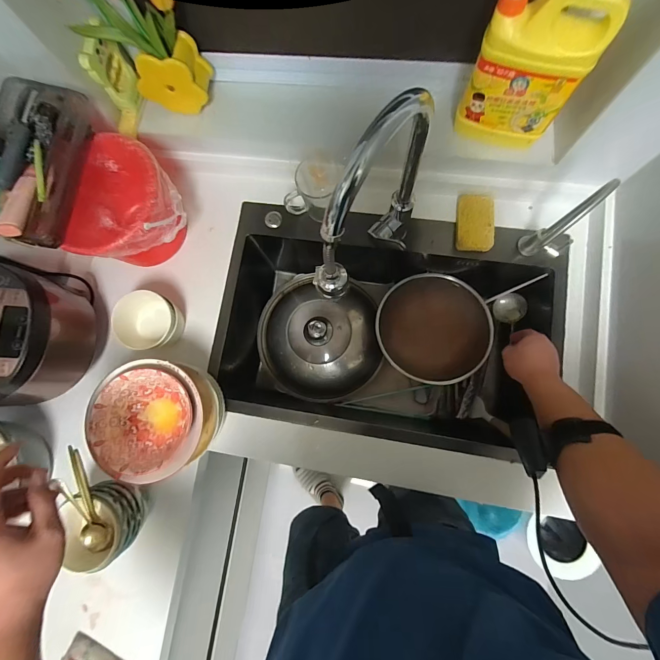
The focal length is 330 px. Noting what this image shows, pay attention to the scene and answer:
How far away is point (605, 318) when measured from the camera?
0.582 m

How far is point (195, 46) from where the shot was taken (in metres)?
0.587

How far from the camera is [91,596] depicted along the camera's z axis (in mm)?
635

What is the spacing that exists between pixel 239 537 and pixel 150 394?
0.718 metres

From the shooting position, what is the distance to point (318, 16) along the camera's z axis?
22.24 inches

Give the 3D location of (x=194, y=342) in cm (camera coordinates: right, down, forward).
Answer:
(-28.5, 2.5, 69.2)

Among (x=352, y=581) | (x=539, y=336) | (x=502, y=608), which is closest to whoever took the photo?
(x=502, y=608)

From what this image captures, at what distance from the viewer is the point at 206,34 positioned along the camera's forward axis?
0.590m

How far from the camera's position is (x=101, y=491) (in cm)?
53.8

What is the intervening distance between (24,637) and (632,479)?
24.66 inches

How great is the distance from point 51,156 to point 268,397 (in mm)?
624

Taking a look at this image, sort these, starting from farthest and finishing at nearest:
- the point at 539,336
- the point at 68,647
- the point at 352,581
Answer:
the point at 68,647 → the point at 539,336 → the point at 352,581

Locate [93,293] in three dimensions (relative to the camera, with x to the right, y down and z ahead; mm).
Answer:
(-511, -79, 710)

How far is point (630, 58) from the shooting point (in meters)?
0.467

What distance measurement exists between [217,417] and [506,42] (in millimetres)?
719

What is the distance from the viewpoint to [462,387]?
2.605ft

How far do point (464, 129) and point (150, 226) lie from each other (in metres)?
0.566

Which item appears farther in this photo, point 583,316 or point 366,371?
point 366,371

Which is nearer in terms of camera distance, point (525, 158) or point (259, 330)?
point (525, 158)

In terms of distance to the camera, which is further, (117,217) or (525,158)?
(117,217)

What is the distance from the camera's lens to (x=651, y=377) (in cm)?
60.5

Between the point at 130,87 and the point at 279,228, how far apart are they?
1.236 feet

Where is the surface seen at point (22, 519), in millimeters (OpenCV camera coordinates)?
(-325, 201, 349)
